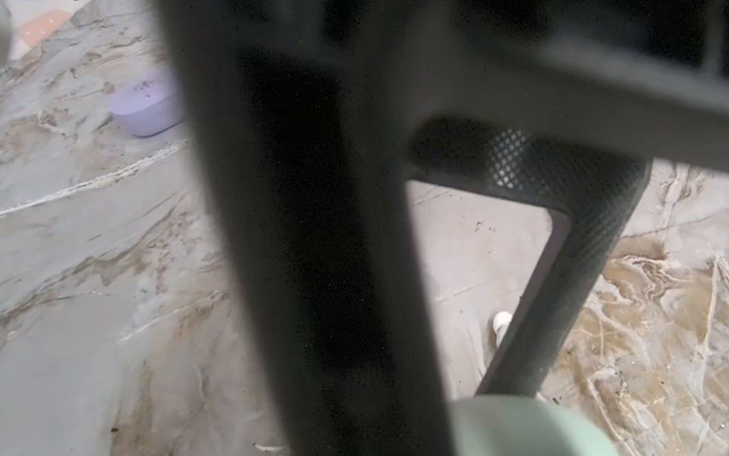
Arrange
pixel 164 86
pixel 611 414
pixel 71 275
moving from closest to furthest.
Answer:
pixel 611 414, pixel 71 275, pixel 164 86

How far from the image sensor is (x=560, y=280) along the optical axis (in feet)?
0.327

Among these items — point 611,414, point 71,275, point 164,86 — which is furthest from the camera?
point 164,86

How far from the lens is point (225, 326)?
0.315 m

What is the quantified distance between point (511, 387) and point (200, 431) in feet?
0.720

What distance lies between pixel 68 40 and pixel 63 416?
376mm

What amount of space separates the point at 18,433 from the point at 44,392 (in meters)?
0.020

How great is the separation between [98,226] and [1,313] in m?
0.068

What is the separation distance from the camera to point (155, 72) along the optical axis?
0.496 metres

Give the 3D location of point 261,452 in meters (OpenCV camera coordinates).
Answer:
(-0.046, 0.102, 0.264)

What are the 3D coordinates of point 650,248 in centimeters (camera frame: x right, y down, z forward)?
(16.8, 1.2, 26.5)

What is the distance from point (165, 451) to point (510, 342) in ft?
0.755

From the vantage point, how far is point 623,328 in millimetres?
243

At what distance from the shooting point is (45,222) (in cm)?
40.7

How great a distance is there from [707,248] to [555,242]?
220 millimetres

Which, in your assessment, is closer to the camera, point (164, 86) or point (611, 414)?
point (611, 414)

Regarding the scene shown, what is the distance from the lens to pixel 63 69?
1.735 feet

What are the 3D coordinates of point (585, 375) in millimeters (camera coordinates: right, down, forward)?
(112, 71, 236)

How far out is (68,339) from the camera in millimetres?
339

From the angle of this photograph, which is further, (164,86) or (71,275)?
(164,86)

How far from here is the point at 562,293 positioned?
0.099 meters

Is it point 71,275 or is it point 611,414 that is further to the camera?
point 71,275

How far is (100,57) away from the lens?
0.529 metres
